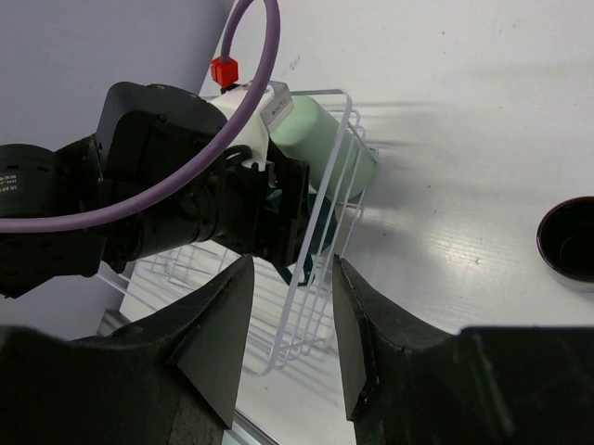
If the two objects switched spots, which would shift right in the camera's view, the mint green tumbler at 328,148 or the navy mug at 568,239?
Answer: the mint green tumbler
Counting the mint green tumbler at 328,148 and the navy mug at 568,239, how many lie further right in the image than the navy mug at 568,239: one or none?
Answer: none
